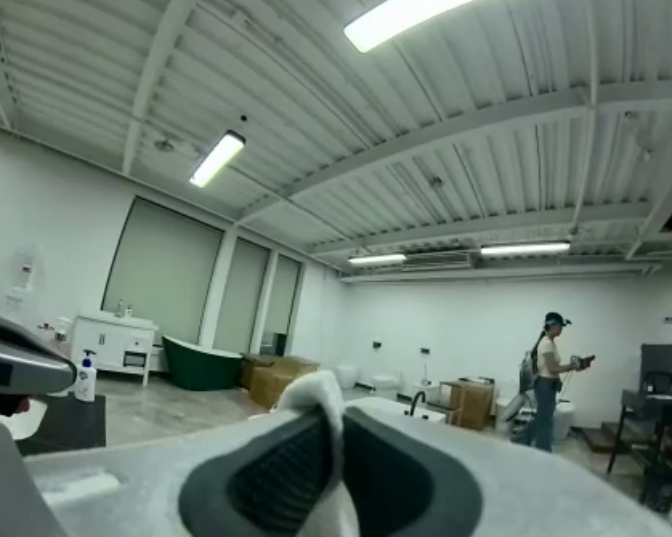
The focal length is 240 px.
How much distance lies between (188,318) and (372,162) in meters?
3.617

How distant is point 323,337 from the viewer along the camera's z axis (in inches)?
226.42

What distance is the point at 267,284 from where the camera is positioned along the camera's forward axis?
4728mm

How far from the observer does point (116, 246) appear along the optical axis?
9.169 ft

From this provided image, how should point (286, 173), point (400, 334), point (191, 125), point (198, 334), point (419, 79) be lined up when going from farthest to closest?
point (400, 334), point (198, 334), point (286, 173), point (191, 125), point (419, 79)

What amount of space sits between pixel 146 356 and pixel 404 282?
497.0 centimetres

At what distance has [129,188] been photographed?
2938mm

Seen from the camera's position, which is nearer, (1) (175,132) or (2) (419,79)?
(2) (419,79)

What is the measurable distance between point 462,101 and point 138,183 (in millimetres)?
4225

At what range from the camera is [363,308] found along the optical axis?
5.896 meters

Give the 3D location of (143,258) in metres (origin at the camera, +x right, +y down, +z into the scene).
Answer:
(-2.922, -0.189, 3.152)

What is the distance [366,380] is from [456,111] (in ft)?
17.155

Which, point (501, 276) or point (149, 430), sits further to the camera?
point (501, 276)

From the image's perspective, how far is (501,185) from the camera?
237.5cm

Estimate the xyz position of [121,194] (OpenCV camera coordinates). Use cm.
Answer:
(-314.8, -114.3, 285.4)

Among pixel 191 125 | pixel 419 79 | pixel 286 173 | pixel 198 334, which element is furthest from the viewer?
pixel 198 334

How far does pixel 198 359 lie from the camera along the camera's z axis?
294.9 cm

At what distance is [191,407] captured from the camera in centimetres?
230.1

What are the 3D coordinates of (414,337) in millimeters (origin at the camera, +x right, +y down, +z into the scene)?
(1647, 1427, 4837)

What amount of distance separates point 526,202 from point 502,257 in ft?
6.003

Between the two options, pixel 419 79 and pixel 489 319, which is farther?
pixel 489 319

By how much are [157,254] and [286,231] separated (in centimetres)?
234.8

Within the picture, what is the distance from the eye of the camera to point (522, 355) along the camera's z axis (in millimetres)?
3414
